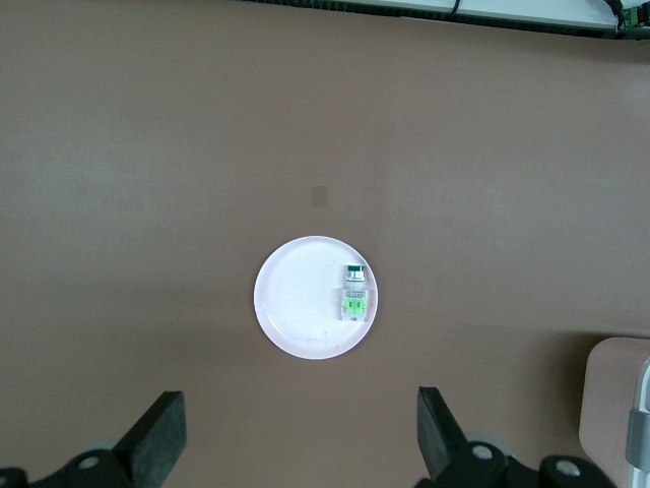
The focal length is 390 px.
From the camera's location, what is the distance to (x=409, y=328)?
60.6 cm

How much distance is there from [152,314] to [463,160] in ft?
1.745

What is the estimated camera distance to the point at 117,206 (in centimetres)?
59.8

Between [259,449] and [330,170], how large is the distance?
446mm

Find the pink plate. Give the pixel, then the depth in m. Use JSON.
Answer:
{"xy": [295, 316], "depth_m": 0.603}

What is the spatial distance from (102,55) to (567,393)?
886 millimetres

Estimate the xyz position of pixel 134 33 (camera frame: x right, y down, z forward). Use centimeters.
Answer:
(-29.3, -32.6, 59.1)

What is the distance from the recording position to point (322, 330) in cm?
60.4

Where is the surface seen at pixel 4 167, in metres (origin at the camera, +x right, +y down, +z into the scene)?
(-0.493, -0.124, 0.595)

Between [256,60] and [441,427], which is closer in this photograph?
[441,427]

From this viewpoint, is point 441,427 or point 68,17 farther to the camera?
point 68,17

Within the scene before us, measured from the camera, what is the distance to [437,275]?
604 mm

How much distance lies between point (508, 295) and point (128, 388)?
605 mm

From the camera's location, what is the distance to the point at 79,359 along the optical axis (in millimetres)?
603

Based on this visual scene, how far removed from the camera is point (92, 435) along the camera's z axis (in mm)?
606

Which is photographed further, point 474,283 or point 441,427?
point 474,283

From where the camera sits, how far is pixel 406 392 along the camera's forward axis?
60.8 centimetres

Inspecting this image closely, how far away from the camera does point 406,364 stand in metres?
0.607
